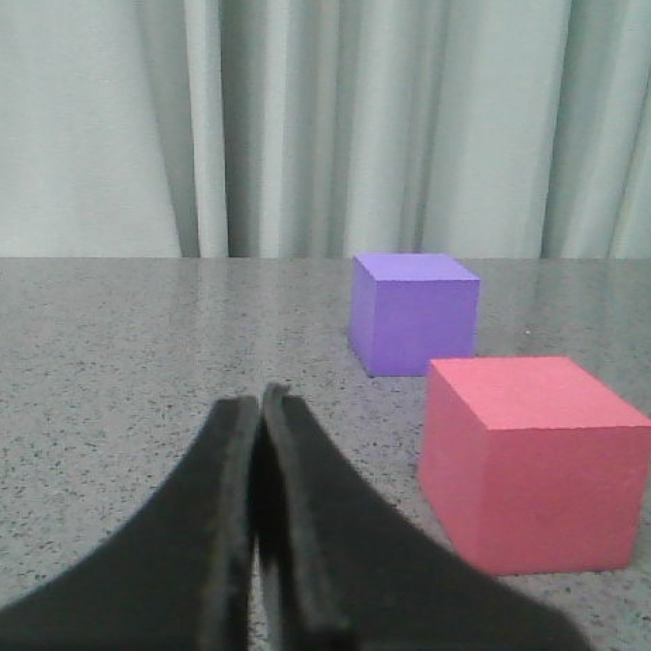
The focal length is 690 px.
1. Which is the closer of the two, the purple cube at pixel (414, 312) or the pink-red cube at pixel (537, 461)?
the pink-red cube
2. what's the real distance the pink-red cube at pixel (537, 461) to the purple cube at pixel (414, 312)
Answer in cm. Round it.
approx. 17 centimetres
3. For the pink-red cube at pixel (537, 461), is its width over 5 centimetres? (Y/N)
Y
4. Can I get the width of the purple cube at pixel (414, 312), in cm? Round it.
approx. 8 centimetres
